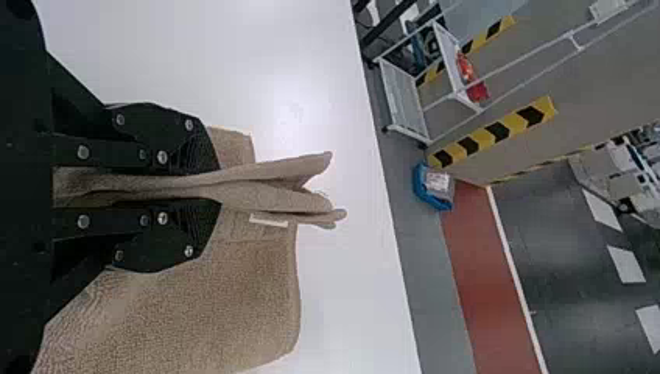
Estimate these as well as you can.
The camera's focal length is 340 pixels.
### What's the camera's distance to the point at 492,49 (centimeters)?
209.3 cm

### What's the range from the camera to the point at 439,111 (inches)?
90.1 in

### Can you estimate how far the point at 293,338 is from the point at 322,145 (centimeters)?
24.0 cm

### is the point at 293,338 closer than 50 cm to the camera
Yes

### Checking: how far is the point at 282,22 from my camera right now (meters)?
0.488 m

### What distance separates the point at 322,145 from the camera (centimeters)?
44.7 cm

